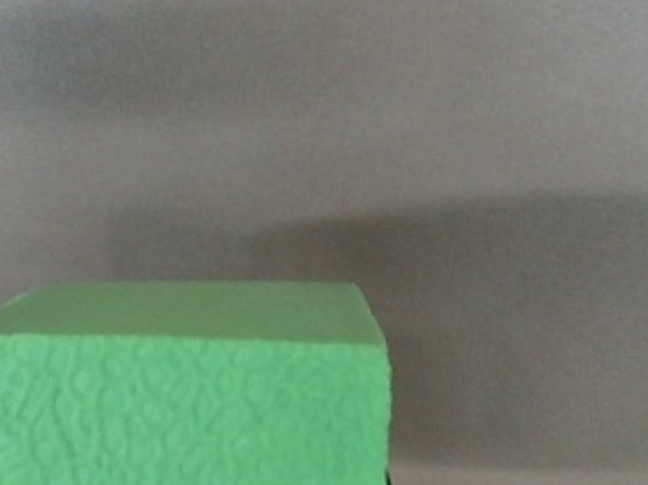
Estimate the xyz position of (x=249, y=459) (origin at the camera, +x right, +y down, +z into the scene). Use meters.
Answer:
(-0.010, 0.027, 0.114)

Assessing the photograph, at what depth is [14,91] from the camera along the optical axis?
212 millimetres

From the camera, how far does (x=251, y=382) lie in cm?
11.3

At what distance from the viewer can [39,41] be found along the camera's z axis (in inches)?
8.15

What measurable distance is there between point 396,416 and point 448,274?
0.136 feet

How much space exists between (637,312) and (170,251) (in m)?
0.11

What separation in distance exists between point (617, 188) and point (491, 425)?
6.5 centimetres

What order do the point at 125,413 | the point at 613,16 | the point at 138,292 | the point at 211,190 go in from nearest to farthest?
the point at 125,413 < the point at 138,292 < the point at 613,16 < the point at 211,190

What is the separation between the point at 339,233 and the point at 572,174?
54 millimetres

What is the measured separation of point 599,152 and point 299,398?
0.11 meters

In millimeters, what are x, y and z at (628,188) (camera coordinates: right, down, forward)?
(66, -12, 197)

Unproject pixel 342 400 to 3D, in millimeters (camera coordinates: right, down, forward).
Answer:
(2, 20, 114)

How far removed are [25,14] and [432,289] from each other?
0.390ft

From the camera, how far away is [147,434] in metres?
0.11

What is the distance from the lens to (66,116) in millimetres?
212

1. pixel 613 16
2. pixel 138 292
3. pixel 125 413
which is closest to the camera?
pixel 125 413

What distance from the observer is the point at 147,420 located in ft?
0.37

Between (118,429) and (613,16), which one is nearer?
(118,429)

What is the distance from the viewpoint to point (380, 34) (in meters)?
0.20

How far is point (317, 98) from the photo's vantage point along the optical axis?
0.661 feet

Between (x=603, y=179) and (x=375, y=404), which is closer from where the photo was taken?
(x=375, y=404)

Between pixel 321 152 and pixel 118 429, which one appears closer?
pixel 118 429

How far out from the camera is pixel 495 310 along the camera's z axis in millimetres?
211
